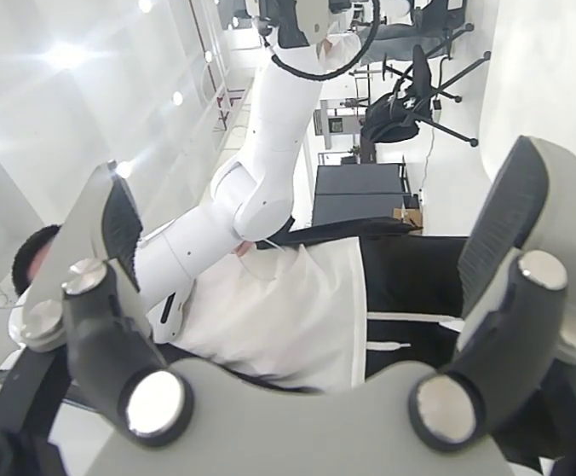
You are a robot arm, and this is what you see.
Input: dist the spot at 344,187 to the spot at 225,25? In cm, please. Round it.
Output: 315 centimetres
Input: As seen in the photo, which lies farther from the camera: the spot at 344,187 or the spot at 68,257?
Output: the spot at 344,187
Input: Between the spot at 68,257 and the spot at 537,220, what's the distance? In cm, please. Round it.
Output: 10 centimetres
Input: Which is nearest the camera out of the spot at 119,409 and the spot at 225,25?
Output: the spot at 119,409
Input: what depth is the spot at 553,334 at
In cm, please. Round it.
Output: 7 centimetres
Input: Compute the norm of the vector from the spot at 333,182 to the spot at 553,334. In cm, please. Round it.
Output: 490 centimetres
